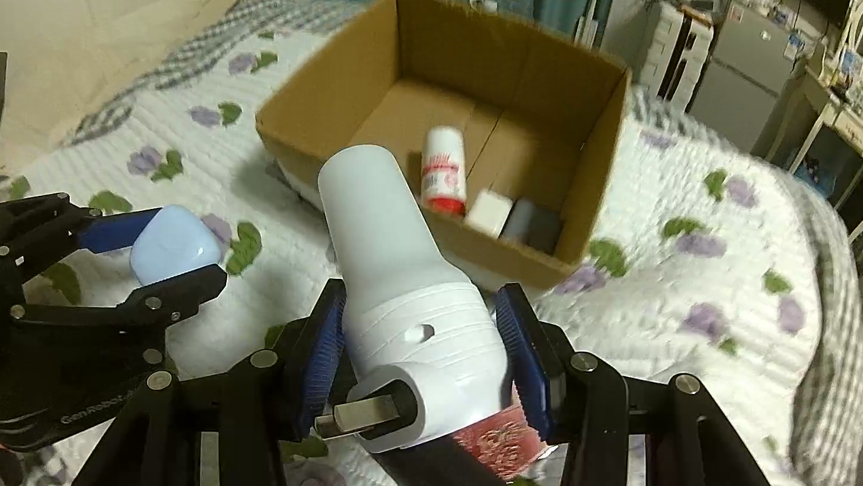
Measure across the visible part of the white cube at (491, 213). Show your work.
True span ≈ 2.6 cm
Edge pixels: (473, 204), (506, 220)
Span in the image = √((506 − 473)² + (220 − 204)²) = 37 px
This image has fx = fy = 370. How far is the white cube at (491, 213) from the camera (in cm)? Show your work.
Depth = focal length × true span / span in the image = 370 × 2.6 / 37 = 26.0 cm
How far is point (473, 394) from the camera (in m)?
0.078
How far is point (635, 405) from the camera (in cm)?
6.2
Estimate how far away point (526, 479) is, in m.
0.159
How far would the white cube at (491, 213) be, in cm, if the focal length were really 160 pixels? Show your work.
Depth = focal length × true span / span in the image = 160 × 2.6 / 37 = 11.2 cm
